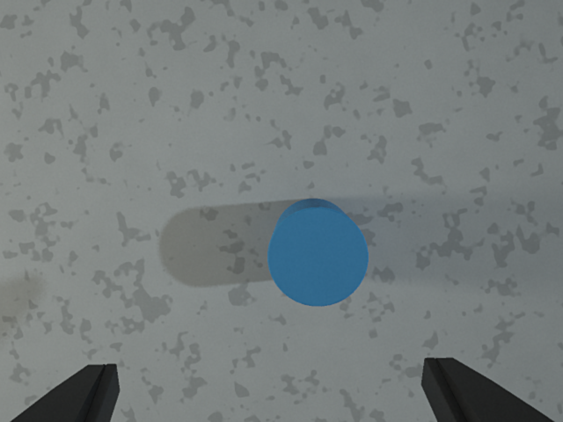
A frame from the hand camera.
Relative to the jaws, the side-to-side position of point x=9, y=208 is 14cm to the left.
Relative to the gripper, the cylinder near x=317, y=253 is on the right.
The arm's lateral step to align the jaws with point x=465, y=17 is 11cm to the right.
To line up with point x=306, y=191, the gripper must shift right.
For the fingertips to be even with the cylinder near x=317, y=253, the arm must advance 10cm.
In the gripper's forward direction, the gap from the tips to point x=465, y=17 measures 19cm.
